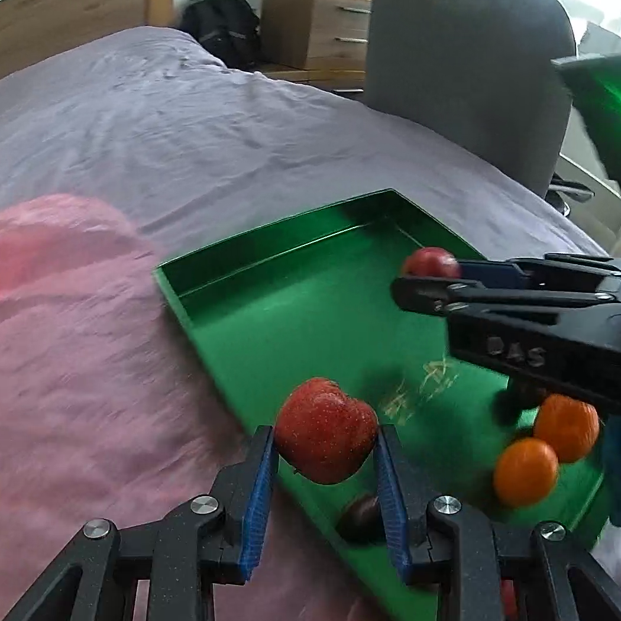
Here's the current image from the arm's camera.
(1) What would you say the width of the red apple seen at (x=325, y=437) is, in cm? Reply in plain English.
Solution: To fit around the red apple seen at (x=325, y=437), the fingers should spread 3.1 cm.
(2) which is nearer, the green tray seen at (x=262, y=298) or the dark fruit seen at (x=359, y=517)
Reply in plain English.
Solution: Comparing the green tray seen at (x=262, y=298) with the dark fruit seen at (x=359, y=517), the nearer to the camera is the dark fruit.
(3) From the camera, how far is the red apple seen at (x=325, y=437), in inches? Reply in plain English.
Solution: The red apple seen at (x=325, y=437) appears at a camera distance of 4.2 in.
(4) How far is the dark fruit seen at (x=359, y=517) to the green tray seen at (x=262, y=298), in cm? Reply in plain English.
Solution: The estimated distance from the green tray seen at (x=262, y=298) to the dark fruit seen at (x=359, y=517) is 15.8 cm.
